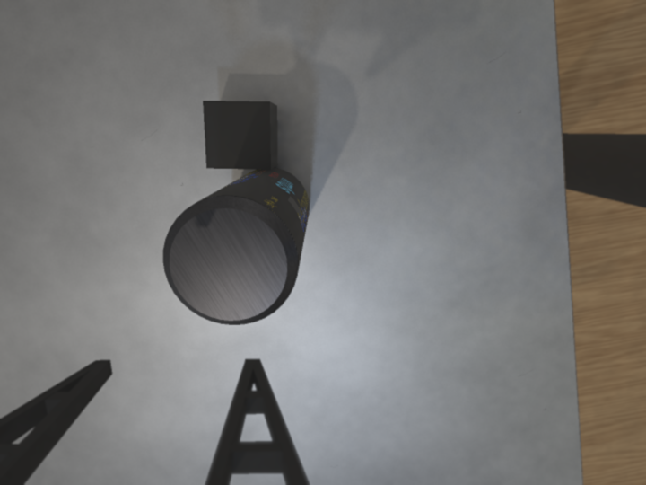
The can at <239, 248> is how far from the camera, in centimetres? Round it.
16 centimetres.
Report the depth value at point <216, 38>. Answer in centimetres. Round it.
26 centimetres.
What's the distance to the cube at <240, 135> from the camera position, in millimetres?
239 millimetres.
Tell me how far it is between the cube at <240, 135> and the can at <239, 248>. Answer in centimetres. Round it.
11 centimetres.
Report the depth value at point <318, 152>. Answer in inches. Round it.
11 inches.
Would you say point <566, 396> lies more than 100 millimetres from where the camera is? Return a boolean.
True
